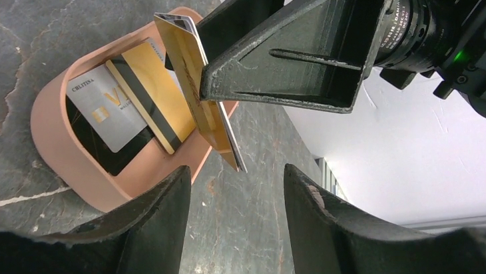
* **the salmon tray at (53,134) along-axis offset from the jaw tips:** 0.011 m
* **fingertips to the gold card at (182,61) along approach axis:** 0.039 m
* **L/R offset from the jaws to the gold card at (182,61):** left 0.026 m
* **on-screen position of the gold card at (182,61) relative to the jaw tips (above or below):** above
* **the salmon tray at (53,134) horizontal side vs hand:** left
